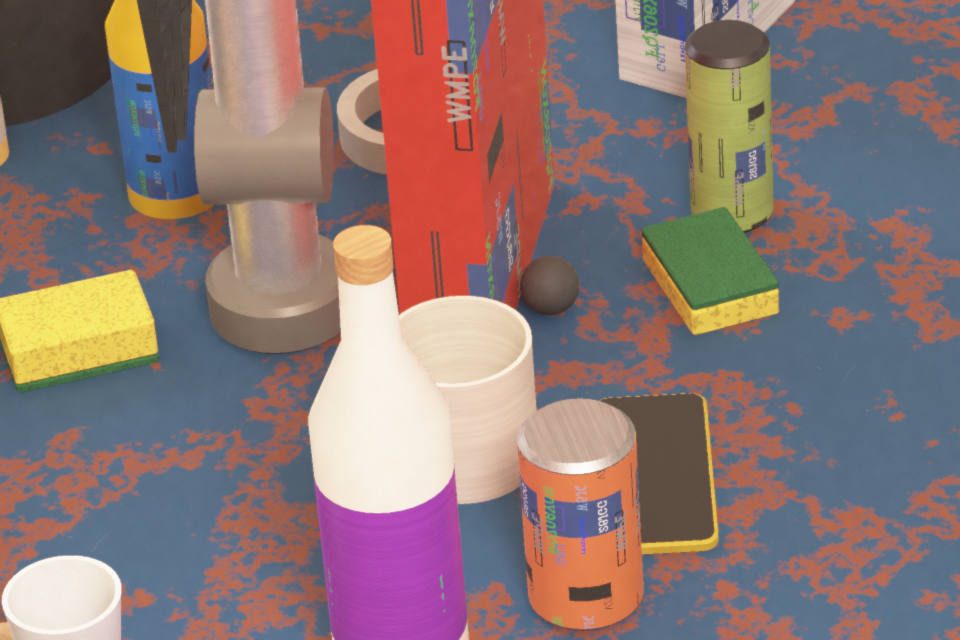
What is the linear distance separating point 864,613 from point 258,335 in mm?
445

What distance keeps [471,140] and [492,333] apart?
11.9cm

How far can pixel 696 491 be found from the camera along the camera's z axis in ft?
8.041

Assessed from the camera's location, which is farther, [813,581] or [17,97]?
[17,97]

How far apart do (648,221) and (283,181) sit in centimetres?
27.8

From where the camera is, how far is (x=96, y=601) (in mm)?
2325

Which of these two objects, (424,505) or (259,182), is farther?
(259,182)

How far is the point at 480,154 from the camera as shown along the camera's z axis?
2469mm

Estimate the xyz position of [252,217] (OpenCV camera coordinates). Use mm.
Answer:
(-139, -63, 2555)

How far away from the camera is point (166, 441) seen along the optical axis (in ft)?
8.311

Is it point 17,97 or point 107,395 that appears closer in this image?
point 107,395

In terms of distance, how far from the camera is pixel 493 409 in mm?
2432

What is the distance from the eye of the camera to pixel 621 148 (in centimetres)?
275.3

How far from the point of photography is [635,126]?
2772 mm

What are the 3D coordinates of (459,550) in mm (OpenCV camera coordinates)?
(-11, 126, 2286)

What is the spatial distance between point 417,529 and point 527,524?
11.8 cm

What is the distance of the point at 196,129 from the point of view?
252.2cm
